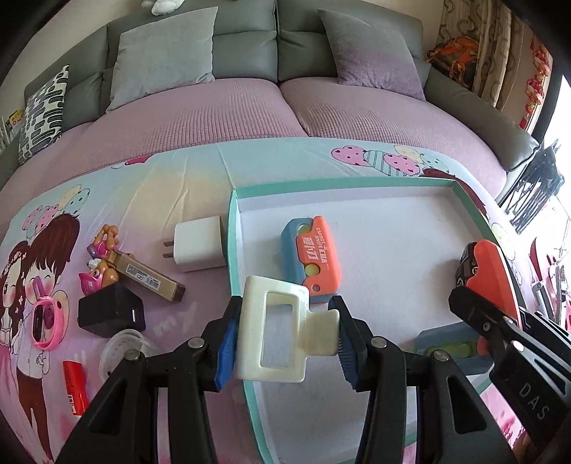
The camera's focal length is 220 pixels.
Question: In three-dimensional space, how far apart are the cream plastic rectangular clip at (277, 332) and pixel (148, 362)? Report lengths in centimetres. Number only.
Answer: 9.8

Question: How much extra distance from the camera does pixel (179, 330) have compared with pixel (148, 362)? Report lengths in centimetres. Number only.
Answer: 8.3

Question: Say the depth of the cream plastic rectangular clip at (277, 332). Report lengths in centimetres. Number only.
Answer: 15.0

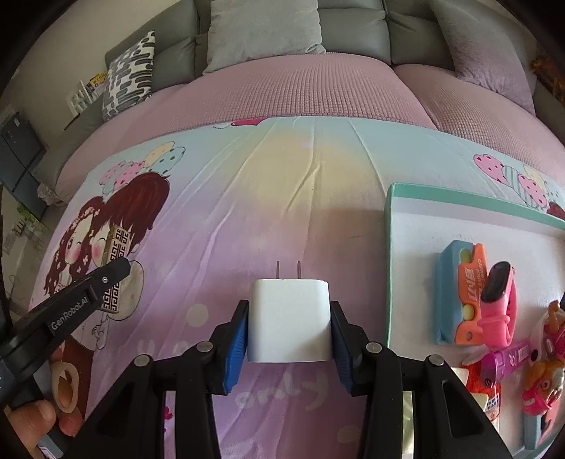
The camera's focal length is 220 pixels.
Question: In three-dimensional space, how far apart are pixel (266, 247) and the green-rimmed white tray at (390, 247)? Report lengths in centimetres. Number only.
Answer: 8.8

Question: How much extra distance from the camera does pixel (159, 353) have compared with the green-rimmed white tray at (390, 247)? Report lengths in centimetres. Number only.
Answer: 2.4

Question: Say the depth of the white plug adapter at (289, 317). Report lengths in centimetres. Number only.
Answer: 9.5

